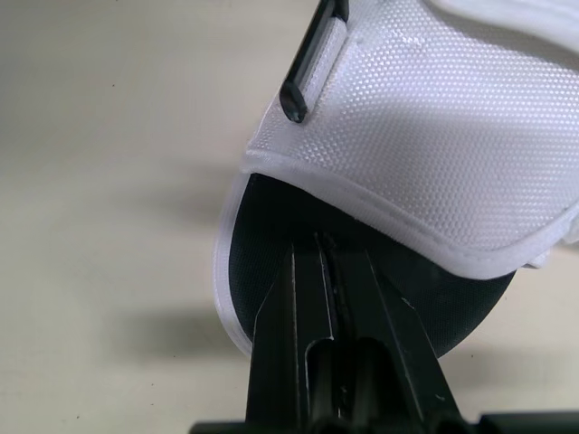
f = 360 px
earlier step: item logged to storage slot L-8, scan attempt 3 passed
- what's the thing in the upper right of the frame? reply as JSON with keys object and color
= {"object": "textured mesh fabric item with smooth edging", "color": "white"}
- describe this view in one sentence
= A black gripper reaches over a pale surface toward a white mesh fabric item that has a dark rounded panel and a black bar or buckle-like piece.
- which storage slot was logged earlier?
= Slot L-8
- Tell me the distance from the camera to the spot at (263,235). Give it in m.
= 0.099
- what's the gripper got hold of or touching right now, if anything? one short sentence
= The black jaws are at the dark panel of a white-trimmed fabric item and look to be touching or pinching it.
- depth from camera for the spot at pixel (193,257)
Give it in m.
= 0.106
